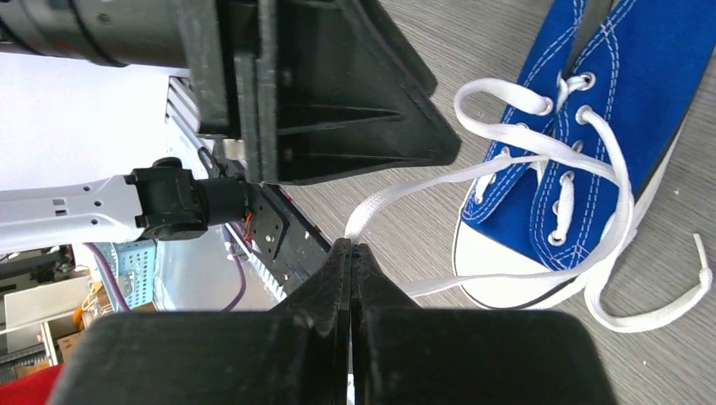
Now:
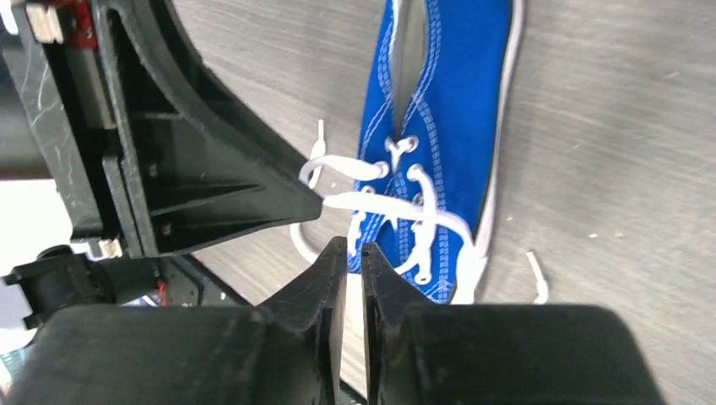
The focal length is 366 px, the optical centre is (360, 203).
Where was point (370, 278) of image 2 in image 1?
on the gripper
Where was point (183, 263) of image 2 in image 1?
[272, 197]
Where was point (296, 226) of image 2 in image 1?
[403, 173]
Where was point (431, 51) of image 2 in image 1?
out of view
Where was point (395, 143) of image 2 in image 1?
[565, 80]
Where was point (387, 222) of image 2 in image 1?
[531, 170]
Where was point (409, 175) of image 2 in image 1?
[578, 116]
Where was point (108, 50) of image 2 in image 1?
out of view
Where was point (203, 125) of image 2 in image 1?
moved
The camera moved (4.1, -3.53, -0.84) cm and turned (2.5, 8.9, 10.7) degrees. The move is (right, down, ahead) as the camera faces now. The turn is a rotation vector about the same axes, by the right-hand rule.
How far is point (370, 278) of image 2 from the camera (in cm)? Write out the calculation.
Same point in image 1: it moves with the camera, so can't triangulate
Depth ≈ 9.8 cm
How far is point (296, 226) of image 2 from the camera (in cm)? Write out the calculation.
Same point in image 1: (403, 173)
Lens distortion: small
Without the rotation = (403, 173) rotated by (-2.5, -8.9, -10.7) degrees = (341, 187)
Shift in x = 341 - 296 = 45 px
Pixels from centre = 341 - 360 = -19 px
Depth = (focal length * move right - pixels from centre * move ahead) / shift = (366 * 4.1 - (-19) * (-0.84)) / 45 = (1500.6 - 15.96) / 45 = 1484.64 / 45 = 33.0 cm
